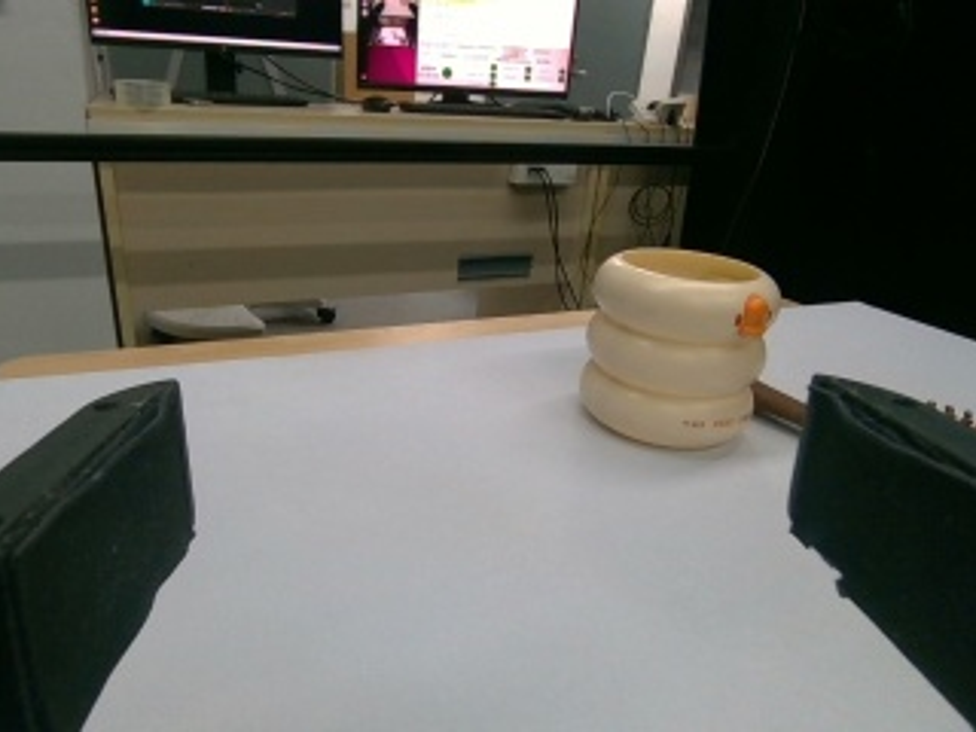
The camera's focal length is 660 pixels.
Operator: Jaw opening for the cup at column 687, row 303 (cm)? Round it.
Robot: 10 centimeters.
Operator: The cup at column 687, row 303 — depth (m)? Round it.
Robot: 0.35 meters.
